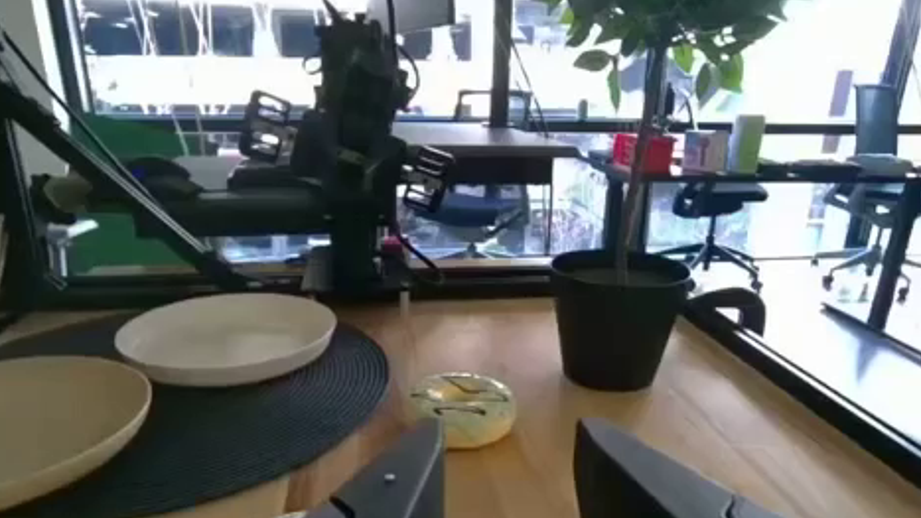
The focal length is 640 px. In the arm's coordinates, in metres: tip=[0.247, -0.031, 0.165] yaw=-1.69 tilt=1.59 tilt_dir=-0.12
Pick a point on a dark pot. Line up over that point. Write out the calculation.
Dark pot: pixel (616, 318)
Going straight down, the gripper lands: below the picture
Gap right in the picture ≈ 0.117 m
Gap up in the picture ≈ 0.389 m
Picture right, in the arm's axes = (cos(yaw), sin(yaw)) = (cos(-1.69), sin(-1.69)) = (-0.119, -0.993)
Picture up, in the arm's axes = (-sin(yaw), cos(yaw)) = (0.993, -0.119)
Move = gap right · picture right + gap up · picture up = 0.117 · (-0.119, -0.993) + 0.389 · (0.993, -0.119) = (0.372, -0.162) m
New position = tip + move = (0.247, -0.031) + (0.372, -0.162) = (0.619, -0.193) m
Distance to move = √(0.372² + (-0.162)²) = 0.406 m
Lined up before the move (within 0.02 m)? 0.406 ≥ 0.02, so no
